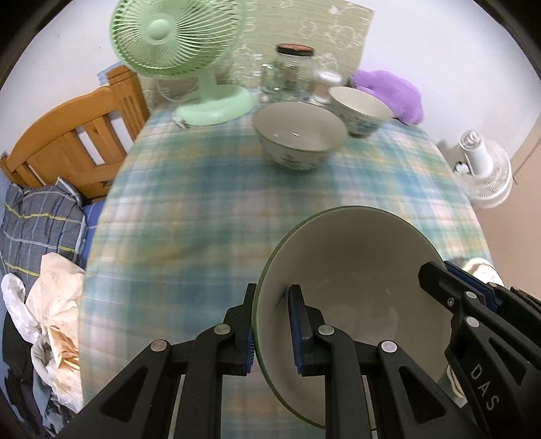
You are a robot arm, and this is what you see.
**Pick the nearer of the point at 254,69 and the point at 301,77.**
The point at 301,77.

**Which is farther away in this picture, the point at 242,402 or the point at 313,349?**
The point at 242,402.

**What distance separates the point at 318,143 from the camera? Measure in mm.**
Around 284 mm.

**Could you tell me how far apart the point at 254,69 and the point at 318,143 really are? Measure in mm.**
Around 300 mm.

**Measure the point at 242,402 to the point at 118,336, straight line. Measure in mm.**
Around 154 mm.

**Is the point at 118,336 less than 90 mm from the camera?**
No.

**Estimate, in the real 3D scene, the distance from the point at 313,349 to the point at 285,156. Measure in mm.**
Around 208 mm.

